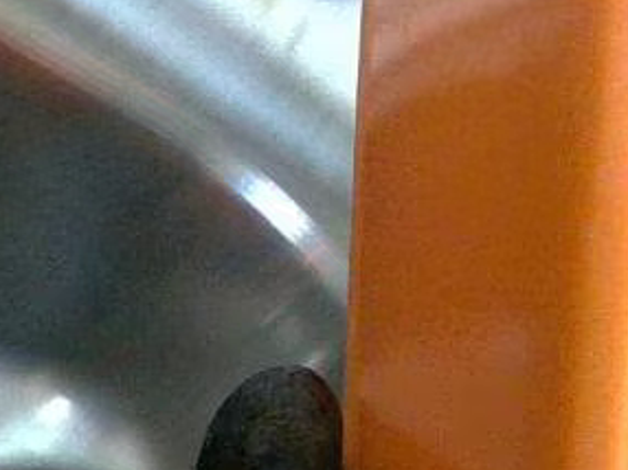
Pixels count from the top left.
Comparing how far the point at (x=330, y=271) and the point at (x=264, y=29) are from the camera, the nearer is the point at (x=330, y=271).
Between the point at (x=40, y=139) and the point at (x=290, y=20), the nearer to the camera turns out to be the point at (x=40, y=139).
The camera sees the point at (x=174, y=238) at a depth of 0.362m.
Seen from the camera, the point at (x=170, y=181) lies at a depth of 0.352m.
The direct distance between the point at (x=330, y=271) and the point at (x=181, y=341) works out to 0.071m.
